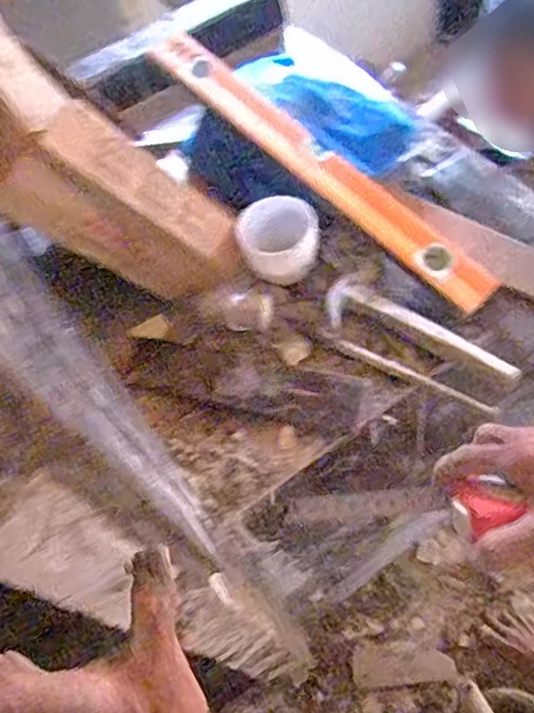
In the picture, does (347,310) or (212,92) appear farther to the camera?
(212,92)

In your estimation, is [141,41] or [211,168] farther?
[141,41]

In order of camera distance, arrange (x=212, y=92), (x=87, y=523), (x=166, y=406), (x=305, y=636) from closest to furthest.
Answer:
(x=87, y=523) → (x=166, y=406) → (x=212, y=92) → (x=305, y=636)

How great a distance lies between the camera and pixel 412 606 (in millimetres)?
1280

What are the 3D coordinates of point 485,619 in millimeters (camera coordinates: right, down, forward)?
(451, 542, 1254)

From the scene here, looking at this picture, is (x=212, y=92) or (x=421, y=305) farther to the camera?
(x=212, y=92)

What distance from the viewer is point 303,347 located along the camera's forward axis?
0.752m

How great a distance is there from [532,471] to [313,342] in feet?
1.327

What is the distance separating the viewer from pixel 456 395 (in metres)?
0.693

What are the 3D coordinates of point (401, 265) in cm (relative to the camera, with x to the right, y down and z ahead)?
(17.0, -11.4, 77.4)

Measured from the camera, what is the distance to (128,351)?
78.3 centimetres

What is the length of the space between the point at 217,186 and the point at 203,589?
601 mm

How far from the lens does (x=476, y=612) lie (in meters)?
1.261

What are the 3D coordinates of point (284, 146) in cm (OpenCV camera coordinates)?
(2.3, -27.9, 82.5)

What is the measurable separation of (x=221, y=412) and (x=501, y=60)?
0.816 m

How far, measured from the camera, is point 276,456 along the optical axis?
2.281 feet

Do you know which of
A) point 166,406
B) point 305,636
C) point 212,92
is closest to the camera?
point 166,406

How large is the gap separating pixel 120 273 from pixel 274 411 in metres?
0.242

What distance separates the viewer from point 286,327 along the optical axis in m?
0.775

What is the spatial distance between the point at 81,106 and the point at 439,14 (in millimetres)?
1850

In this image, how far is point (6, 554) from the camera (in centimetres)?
34.5

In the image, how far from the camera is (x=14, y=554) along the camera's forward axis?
349 mm

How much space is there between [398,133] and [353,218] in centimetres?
17.9
